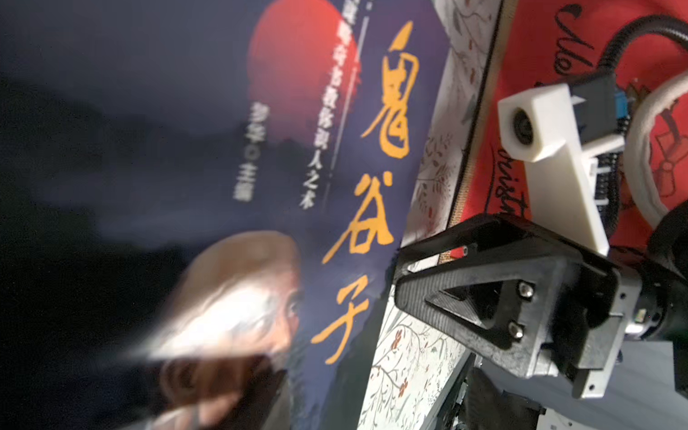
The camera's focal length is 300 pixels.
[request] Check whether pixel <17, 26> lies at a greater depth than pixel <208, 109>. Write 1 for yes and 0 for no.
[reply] 0
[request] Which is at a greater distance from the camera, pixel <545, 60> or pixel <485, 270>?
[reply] pixel <545, 60>
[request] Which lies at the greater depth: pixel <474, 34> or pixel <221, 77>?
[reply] pixel <474, 34>
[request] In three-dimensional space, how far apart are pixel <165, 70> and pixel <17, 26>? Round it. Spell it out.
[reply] two centimetres
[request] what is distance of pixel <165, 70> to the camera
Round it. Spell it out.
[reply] seven centimetres
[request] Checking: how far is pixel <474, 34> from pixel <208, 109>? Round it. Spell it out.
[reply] twenty-one centimetres
